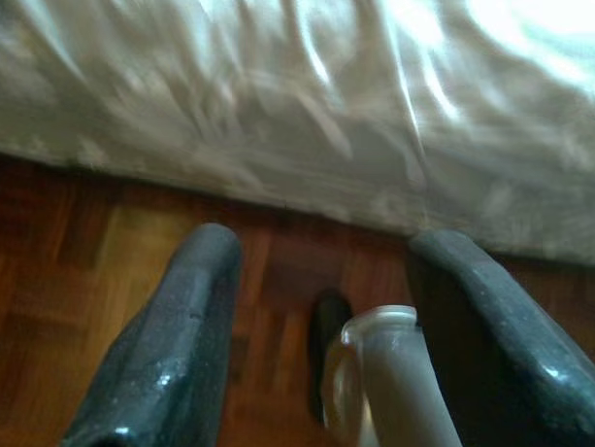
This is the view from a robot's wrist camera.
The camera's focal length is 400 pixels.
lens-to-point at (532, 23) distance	242 millimeters
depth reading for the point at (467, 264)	76 millimeters
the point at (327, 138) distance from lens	269 millimeters
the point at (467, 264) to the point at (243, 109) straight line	210 millimeters
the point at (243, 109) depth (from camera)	256 millimeters
